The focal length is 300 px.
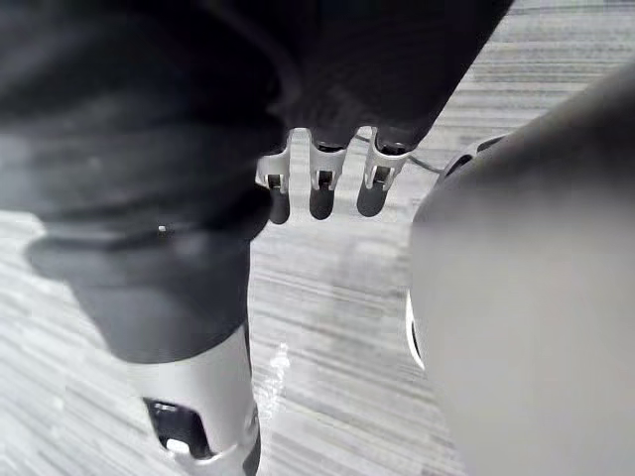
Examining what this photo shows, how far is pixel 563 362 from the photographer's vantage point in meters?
0.062

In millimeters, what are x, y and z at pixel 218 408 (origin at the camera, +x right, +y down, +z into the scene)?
(-22, 39, 74)

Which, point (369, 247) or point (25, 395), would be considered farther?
point (25, 395)

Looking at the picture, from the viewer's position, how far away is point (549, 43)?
19.31 inches

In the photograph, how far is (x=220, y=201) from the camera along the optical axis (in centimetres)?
5.5

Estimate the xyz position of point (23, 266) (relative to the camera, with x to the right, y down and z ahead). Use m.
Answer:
(-1.071, 0.066, 1.128)

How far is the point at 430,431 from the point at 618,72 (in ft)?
1.994

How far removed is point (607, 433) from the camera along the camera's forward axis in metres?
0.055

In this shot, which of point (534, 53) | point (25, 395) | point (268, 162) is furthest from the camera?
point (25, 395)

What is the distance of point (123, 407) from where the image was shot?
859 mm

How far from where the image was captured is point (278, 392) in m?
0.659

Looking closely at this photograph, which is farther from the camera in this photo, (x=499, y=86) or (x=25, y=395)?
(x=25, y=395)

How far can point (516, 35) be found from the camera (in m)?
0.510

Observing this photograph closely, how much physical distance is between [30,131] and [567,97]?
669mm

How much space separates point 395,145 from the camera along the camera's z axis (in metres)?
0.127

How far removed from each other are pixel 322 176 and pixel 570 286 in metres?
0.134

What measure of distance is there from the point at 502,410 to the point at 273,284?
2.032 ft

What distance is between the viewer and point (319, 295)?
632 mm

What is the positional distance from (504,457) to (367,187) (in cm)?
13.2

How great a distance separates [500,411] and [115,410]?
42.86 inches

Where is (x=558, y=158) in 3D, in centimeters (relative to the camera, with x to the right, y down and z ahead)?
(5.4, -2.0, 6.5)

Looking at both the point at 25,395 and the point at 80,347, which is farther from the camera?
the point at 25,395

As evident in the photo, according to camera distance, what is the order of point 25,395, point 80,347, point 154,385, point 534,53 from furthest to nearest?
point 25,395 → point 80,347 → point 534,53 → point 154,385
